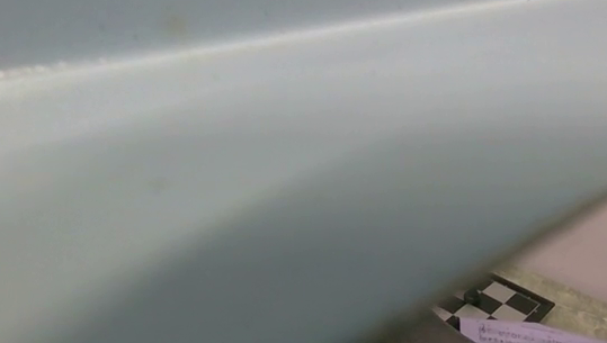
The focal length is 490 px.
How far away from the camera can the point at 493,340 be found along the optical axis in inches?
22.78

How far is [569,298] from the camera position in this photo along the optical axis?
2.206ft

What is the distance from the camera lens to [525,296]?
654 millimetres

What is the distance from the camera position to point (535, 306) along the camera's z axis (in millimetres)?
634
